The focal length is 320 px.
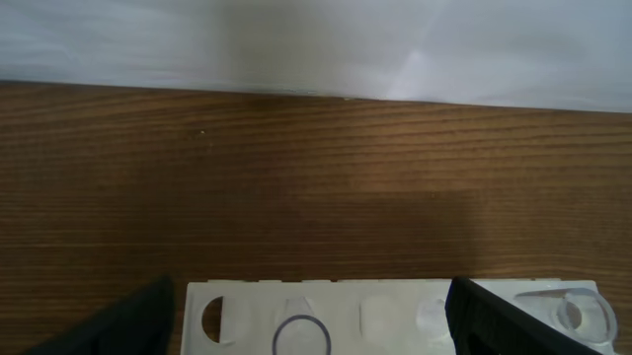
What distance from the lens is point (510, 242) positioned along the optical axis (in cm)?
24.0

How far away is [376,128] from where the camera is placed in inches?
10.19

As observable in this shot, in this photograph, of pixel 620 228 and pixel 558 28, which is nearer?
pixel 558 28

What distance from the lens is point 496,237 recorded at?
240 millimetres

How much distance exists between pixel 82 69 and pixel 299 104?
0.549ft

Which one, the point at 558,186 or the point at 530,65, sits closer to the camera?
the point at 530,65

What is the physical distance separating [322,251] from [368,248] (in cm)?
3.3

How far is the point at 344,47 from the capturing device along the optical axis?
21.8 cm

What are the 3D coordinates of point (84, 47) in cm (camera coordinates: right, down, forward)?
(-15.9, -9.3, 22.5)

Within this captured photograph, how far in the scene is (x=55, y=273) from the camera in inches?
8.18

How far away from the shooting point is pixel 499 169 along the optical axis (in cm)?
25.9

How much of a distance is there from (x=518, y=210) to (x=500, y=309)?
8.41 inches

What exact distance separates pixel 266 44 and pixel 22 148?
0.20 meters

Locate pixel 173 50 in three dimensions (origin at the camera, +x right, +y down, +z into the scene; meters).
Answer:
(-0.097, -0.091, 0.227)

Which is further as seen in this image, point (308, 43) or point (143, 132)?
point (143, 132)

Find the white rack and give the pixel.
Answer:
(395,296)

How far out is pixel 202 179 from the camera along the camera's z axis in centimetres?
23.5

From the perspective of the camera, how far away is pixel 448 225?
0.784 feet
